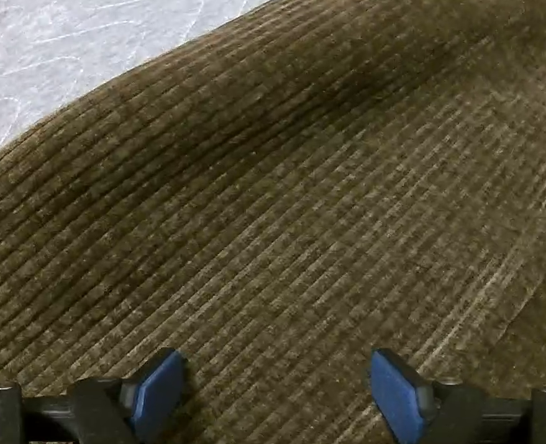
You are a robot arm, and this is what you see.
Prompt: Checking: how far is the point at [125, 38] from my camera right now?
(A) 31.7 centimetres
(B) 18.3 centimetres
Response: (A) 31.7 centimetres

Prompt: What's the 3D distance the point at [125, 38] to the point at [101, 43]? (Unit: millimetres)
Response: 19 millimetres

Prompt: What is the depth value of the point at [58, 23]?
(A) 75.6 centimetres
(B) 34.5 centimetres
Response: (B) 34.5 centimetres

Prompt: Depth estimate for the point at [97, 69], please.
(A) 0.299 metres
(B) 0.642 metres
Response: (A) 0.299 metres

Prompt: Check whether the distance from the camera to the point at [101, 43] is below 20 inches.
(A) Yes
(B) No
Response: (A) Yes

